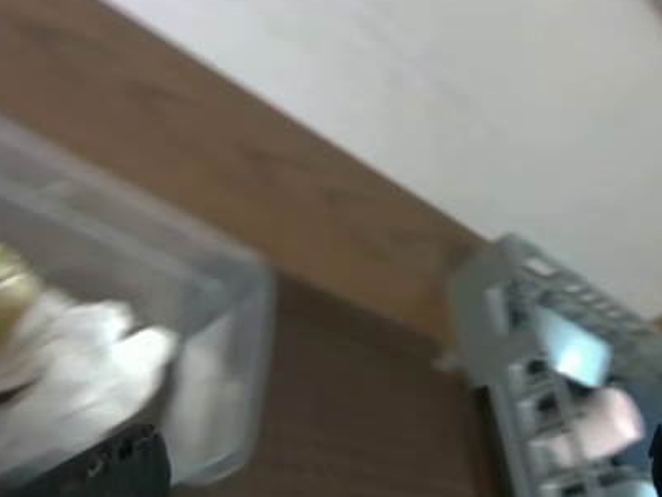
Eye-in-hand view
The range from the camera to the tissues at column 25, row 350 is 27.4 cm.
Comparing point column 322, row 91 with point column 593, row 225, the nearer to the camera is point column 322, row 91.
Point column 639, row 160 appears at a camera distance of 70.3 cm.
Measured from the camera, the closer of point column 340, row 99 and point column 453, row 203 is point column 340, row 99.
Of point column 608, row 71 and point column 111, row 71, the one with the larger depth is point column 608, row 71.
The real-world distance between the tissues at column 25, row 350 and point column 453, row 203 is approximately 58.5 cm.
